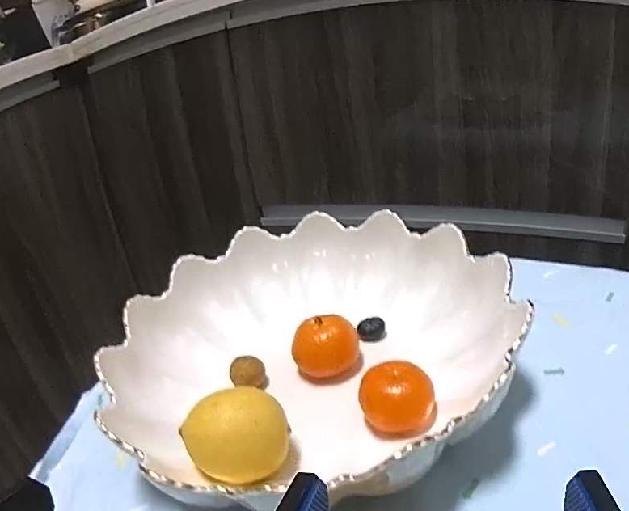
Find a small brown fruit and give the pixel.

247,373

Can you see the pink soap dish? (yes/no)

no

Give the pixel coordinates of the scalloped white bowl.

180,311

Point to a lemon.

235,437

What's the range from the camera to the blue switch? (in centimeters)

blue switch not found

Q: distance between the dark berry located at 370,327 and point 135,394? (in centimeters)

17.8

